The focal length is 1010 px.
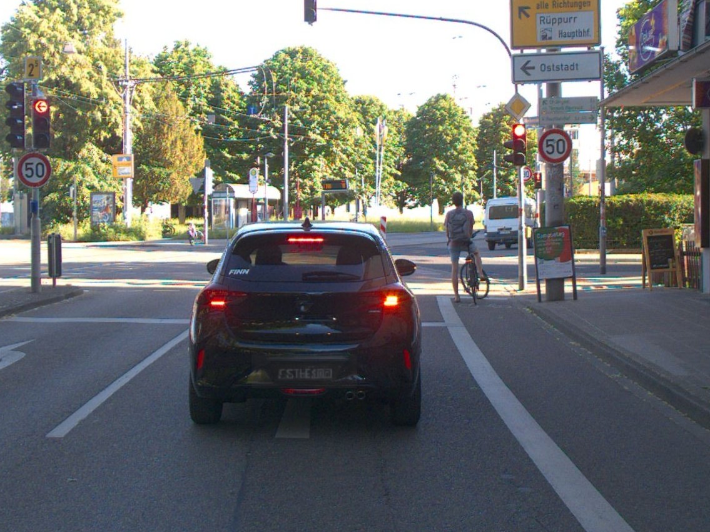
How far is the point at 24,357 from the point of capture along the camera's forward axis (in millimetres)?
10631

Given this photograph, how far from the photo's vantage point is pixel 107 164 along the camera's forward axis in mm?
61160

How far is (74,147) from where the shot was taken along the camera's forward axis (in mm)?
59457

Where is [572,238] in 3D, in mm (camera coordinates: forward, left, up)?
(37034, -7948, 976)

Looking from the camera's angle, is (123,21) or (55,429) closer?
(55,429)

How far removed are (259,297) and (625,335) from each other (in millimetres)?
6125

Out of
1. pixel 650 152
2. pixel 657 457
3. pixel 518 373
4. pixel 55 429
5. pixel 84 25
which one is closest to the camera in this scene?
pixel 657 457

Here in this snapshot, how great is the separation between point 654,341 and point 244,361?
18.9 ft

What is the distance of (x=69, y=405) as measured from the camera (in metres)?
8.10

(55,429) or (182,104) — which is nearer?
(55,429)

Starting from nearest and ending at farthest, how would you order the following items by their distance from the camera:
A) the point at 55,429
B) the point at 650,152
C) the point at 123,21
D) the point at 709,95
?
the point at 55,429 → the point at 709,95 → the point at 650,152 → the point at 123,21

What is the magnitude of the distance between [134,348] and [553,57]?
9.40 m

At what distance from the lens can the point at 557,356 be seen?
10979 mm

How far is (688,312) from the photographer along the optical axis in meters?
13.9

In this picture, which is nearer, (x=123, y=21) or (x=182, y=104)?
(x=123, y=21)

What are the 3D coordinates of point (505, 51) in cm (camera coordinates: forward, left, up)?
(1761, -264, 359)

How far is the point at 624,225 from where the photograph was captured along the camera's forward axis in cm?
3686

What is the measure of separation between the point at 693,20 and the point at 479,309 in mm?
5624

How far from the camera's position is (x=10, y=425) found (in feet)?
23.9

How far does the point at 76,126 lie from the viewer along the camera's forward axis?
5859 centimetres

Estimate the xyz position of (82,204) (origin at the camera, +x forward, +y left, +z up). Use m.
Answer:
(58.84, 15.91, 3.43)

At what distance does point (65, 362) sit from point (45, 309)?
575 centimetres

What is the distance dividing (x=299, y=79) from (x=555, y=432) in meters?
68.6
